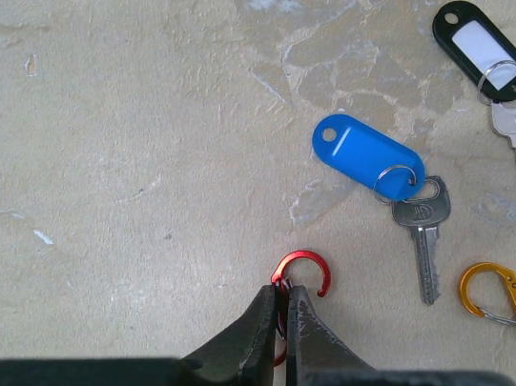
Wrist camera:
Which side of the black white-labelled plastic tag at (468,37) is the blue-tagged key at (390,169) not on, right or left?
Right
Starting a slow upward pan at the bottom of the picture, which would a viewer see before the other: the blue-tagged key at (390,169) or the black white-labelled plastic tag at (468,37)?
The blue-tagged key
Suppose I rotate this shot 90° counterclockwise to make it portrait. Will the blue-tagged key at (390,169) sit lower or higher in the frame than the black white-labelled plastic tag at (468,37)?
Lower
